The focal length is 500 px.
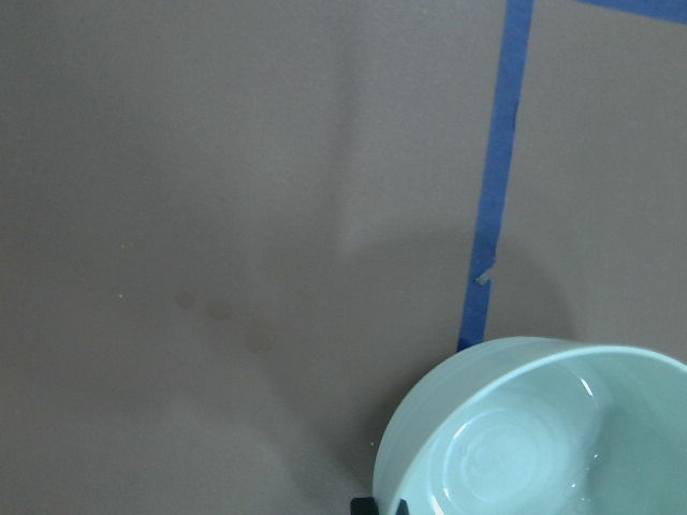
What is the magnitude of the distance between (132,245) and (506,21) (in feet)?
0.469

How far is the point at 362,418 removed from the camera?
0.180m

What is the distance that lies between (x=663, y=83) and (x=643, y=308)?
0.086 meters

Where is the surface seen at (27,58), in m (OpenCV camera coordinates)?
(-0.091, -0.058, 0.143)

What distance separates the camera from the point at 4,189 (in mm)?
147

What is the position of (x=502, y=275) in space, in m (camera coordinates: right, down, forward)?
(0.058, 0.006, 0.182)

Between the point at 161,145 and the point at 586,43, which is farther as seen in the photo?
the point at 586,43

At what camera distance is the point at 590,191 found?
0.603ft

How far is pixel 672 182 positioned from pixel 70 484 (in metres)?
0.242

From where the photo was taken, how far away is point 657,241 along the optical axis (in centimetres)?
19.3

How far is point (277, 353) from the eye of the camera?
0.560 ft

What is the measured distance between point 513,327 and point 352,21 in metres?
0.122

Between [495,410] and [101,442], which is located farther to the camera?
[495,410]

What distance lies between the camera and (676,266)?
197 millimetres

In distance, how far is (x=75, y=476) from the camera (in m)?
0.165

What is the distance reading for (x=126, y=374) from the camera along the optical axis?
16.3 cm

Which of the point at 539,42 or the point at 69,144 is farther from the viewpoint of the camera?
the point at 539,42

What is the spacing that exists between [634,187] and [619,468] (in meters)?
0.106

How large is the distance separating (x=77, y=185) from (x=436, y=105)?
0.383ft

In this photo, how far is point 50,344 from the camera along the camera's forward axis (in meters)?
0.157

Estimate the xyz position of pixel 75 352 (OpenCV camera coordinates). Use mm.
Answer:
(-85, 30, 159)
